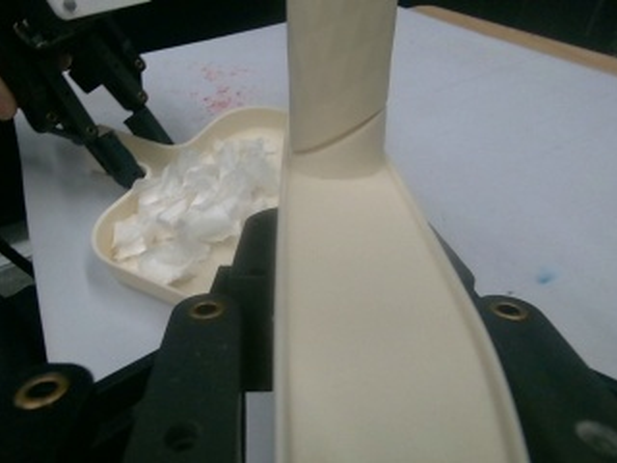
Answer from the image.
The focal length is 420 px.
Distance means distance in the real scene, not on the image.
Based on this photo, what's the distance between pixel (436, 344) and pixel (515, 419)?
Answer: 15 millimetres
Pixel (54, 396) and pixel (80, 170): which is further from the camera?
Answer: pixel (80, 170)
Less than 100 millimetres between the lens and pixel (64, 103)?
Answer: no
